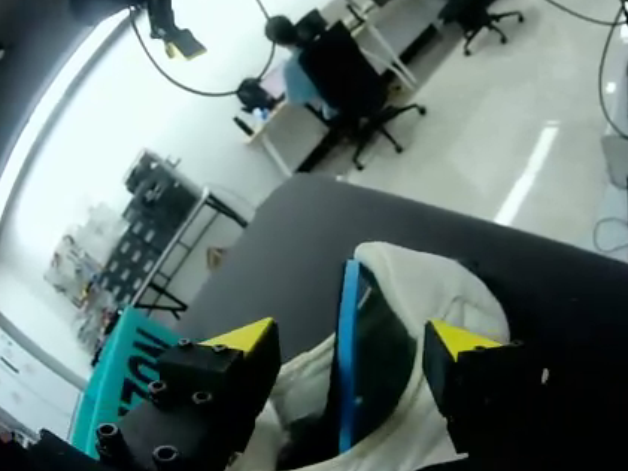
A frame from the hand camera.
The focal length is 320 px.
**What's the 3D distance point x=290, y=76 to point x=206, y=237? Round it. Tell me briefly.**
My estimate is 1.8 m.

**What's the 3D distance point x=375, y=82 to point x=561, y=172? Round it. Tell me briefly.**
My estimate is 1.5 m.

**What's the 3D distance point x=118, y=200 to point x=312, y=99? Round it. Tell me briefly.**
My estimate is 2.0 m.

